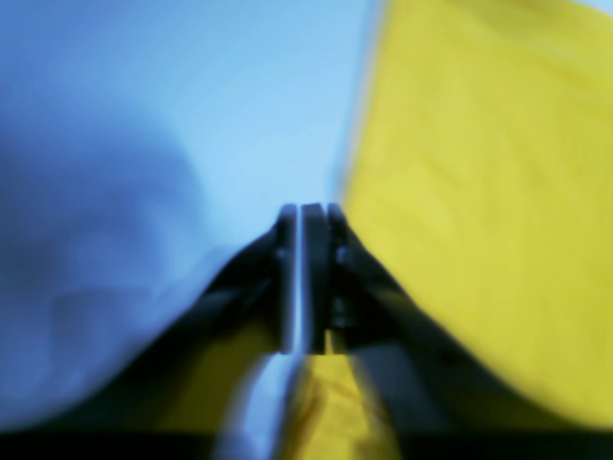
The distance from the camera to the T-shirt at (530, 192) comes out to 19.5 centimeters.
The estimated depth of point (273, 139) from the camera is 20.3 centimeters.
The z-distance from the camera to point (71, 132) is 20.3 centimeters.
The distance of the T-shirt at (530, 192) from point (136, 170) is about 22.4 centimeters.
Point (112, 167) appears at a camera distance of 20.1 centimeters.
